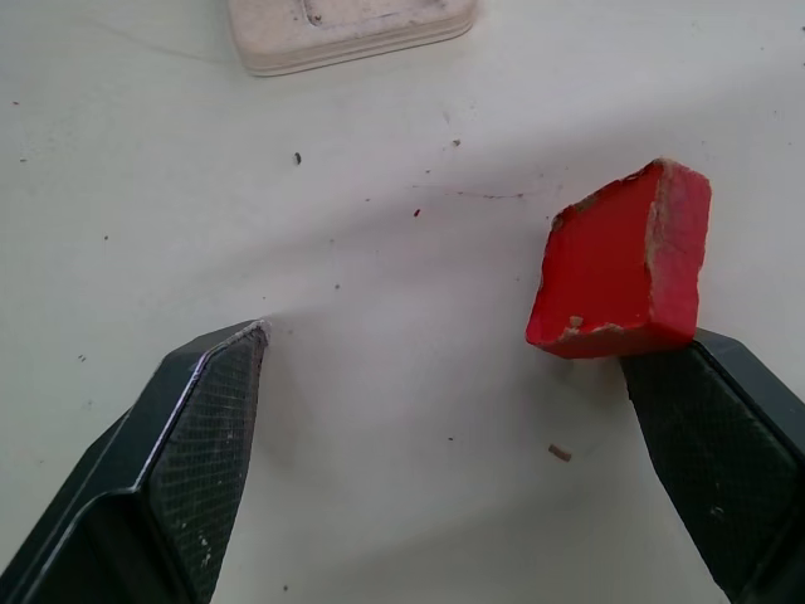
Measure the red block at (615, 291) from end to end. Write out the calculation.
Physical span: about 3.1 cm
Edge pixels: (608, 355), (629, 175)
Span in the image = sqrt((629 - 608)^2 + (355 - 175)^2) = 181 px
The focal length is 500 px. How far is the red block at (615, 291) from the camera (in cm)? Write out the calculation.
Distance = focal length * physical span / span in the image = 500 * 3.1 / 181 = 8.6 cm
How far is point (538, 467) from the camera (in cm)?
9.7
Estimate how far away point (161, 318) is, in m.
0.106
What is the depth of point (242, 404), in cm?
8.4
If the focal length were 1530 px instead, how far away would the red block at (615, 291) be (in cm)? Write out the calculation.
Distance = focal length * physical span / span in the image = 1530 * 3.1 / 181 = 26.2 cm
